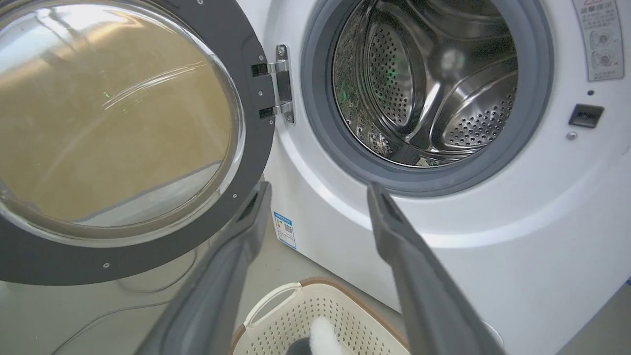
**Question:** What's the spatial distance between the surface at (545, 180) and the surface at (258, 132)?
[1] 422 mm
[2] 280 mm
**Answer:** 1

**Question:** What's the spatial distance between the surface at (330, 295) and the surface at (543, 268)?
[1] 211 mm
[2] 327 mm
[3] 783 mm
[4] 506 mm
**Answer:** 2

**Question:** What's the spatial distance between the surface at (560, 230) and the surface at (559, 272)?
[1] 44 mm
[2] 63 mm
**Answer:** 2

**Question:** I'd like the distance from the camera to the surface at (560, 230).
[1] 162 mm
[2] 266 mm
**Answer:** 2

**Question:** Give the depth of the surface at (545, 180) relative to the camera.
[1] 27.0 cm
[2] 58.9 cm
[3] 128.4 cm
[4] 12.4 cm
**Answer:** 1

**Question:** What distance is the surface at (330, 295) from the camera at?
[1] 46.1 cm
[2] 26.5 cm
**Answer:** 1

